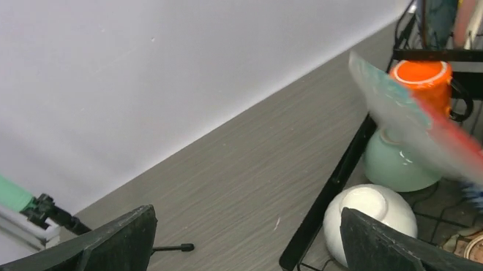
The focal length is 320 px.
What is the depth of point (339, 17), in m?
0.74
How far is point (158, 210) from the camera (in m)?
0.64
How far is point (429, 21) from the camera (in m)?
0.43
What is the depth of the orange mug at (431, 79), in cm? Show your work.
Physical size ~ 12.0 cm
Opposite edges: (402, 60), (472, 107)
Size in the image = sqrt((472 - 402)**2 + (107 - 60)**2) = 84 px
Distance from the camera = focal length * physical size / size in the image = 320 * 12.0 / 84 = 45.7 cm
